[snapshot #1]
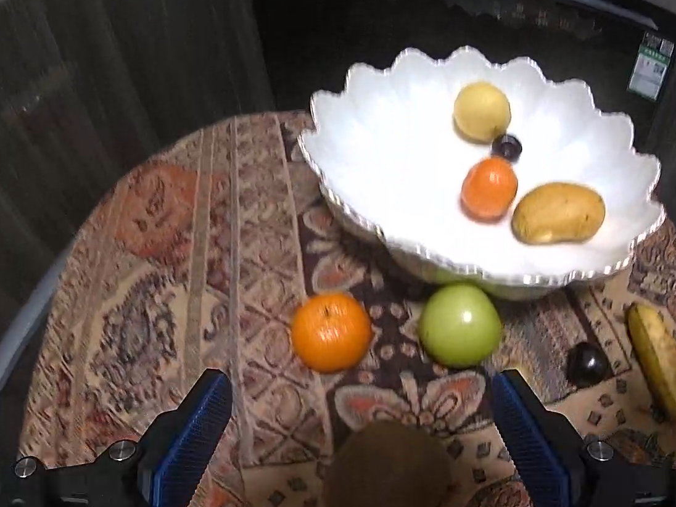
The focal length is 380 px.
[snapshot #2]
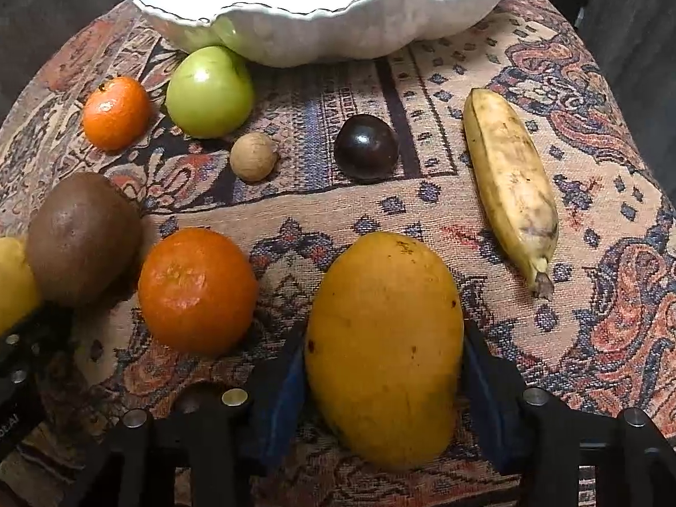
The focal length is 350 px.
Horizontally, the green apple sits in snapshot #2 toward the left.
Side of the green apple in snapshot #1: right.
